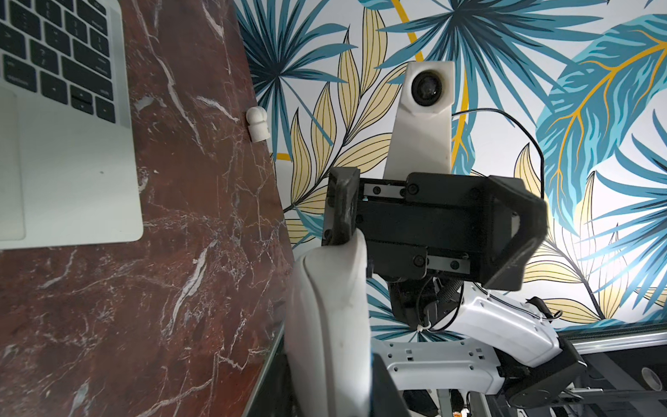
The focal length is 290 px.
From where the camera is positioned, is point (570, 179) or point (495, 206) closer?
point (495, 206)

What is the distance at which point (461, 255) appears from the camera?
7.85 inches

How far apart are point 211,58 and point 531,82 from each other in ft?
2.135

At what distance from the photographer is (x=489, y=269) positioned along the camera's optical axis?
0.571 feet

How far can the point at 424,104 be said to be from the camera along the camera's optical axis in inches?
7.98

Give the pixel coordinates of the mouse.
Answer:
(329,301)

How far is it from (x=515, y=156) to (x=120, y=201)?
2.422 feet

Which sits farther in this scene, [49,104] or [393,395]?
[49,104]

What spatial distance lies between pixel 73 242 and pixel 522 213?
26.8 centimetres

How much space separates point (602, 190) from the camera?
664 mm

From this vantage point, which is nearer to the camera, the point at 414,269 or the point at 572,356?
the point at 414,269

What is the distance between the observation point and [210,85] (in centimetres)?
43.3

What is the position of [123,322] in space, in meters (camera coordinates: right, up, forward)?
(-0.167, -0.085, 0.225)

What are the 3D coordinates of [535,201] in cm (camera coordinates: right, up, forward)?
(8.8, 0.3, 12.7)

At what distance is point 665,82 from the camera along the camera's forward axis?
601 mm

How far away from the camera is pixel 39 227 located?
0.170m

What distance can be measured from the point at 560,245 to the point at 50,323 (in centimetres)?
89.1

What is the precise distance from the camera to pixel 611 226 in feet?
2.237
